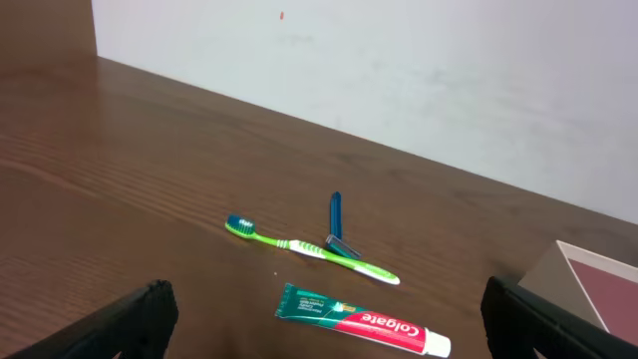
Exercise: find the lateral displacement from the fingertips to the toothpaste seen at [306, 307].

1 cm to the left.

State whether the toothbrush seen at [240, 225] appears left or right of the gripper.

Left.

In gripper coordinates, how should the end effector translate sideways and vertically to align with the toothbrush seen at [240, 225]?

8 cm to the left, then 11 cm down.

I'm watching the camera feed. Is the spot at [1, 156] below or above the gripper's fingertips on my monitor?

Above.

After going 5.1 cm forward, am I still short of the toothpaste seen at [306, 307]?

Yes.

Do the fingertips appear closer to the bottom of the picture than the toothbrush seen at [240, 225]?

Yes.

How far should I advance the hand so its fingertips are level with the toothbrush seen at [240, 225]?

About 20 cm.

